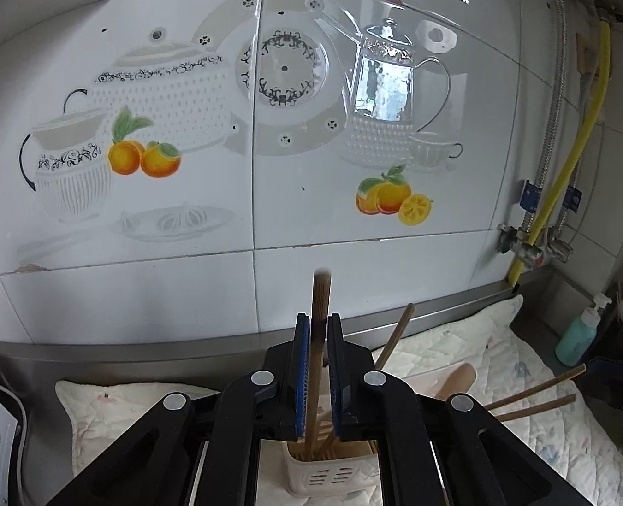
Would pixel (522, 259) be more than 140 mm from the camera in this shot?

Yes.

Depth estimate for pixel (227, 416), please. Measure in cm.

6.4 cm.

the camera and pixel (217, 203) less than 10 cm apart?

No.

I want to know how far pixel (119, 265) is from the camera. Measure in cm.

22.8 cm.

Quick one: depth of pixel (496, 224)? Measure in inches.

14.3 in.

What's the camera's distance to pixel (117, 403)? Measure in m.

0.258 m.

